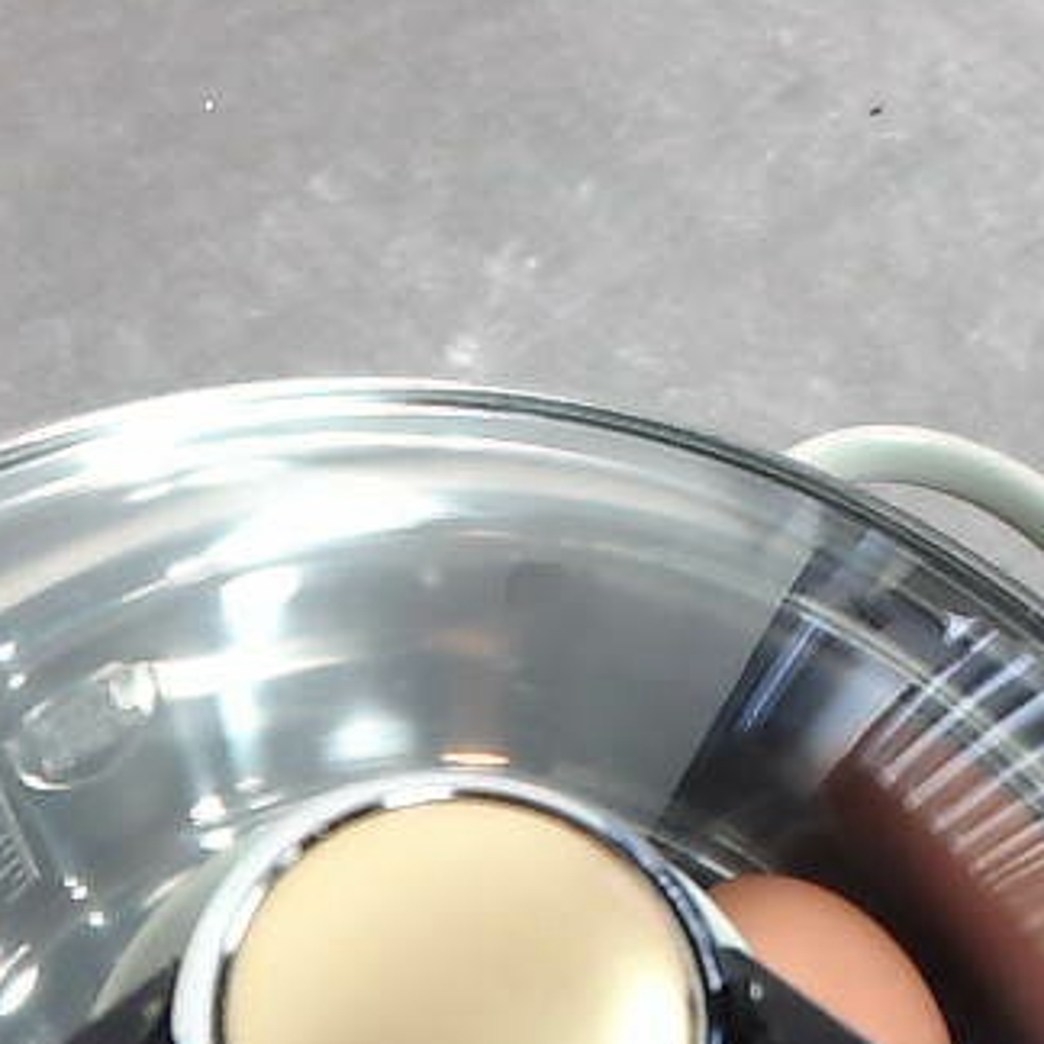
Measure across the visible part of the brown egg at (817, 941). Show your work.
Actual size ~ 4.5 cm
Endpoints: (735, 881), (948, 1038)
Apparent size = sqrt((948 - 735)**2 + (1038 - 881)**2) = 265 px
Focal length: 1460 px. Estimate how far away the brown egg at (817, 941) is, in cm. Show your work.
Depth = focal length * actual size / apparent size = 1460 * 4.5 / 265 = 24.8 cm
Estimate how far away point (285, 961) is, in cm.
10.9
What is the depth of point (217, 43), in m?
0.515
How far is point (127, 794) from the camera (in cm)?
24.7
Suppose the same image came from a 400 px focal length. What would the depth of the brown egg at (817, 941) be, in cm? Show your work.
Depth = focal length * actual size / apparent size = 400 * 4.5 / 265 = 6.8 cm
